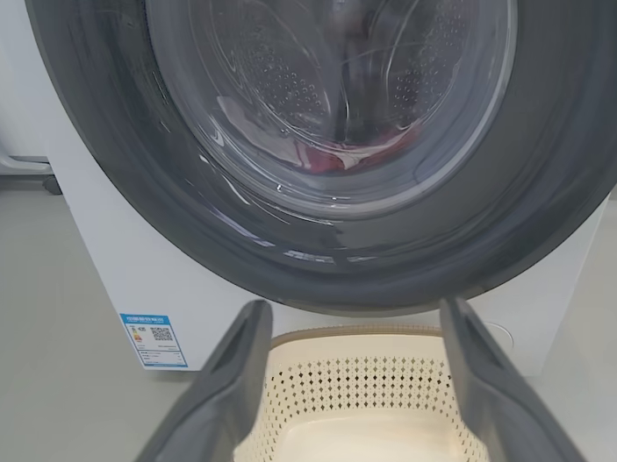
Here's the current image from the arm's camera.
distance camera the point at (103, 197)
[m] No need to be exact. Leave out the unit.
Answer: 0.46
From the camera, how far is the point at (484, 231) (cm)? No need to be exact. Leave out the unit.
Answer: 38
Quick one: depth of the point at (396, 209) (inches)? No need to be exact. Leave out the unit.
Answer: 16
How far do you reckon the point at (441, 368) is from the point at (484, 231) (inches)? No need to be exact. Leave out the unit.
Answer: 8
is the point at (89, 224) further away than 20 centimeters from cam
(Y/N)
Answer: Y
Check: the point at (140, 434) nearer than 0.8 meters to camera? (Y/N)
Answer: Y
